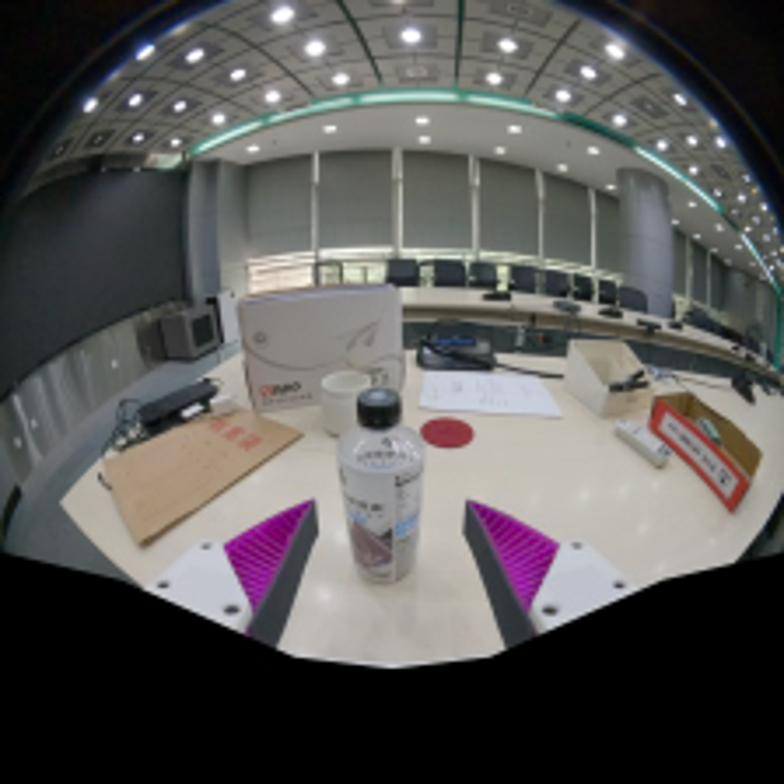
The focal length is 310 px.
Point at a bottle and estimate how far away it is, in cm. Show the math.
Position in the image: (379, 460)
Edges: (344, 484), (418, 484)
Span in the image = 418 − 344 = 74 px
Actual span ≈ 5.3 cm
Depth = focal length × actual span / span in the image = 310 × 5.3 / 74 = 22.2 cm
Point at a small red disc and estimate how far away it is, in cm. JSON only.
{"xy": [446, 435], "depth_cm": 50.0}
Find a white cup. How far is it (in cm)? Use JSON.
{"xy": [344, 411], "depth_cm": 47.6}
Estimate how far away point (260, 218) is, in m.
4.259
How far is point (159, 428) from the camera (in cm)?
47.8
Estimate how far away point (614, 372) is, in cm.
59.1
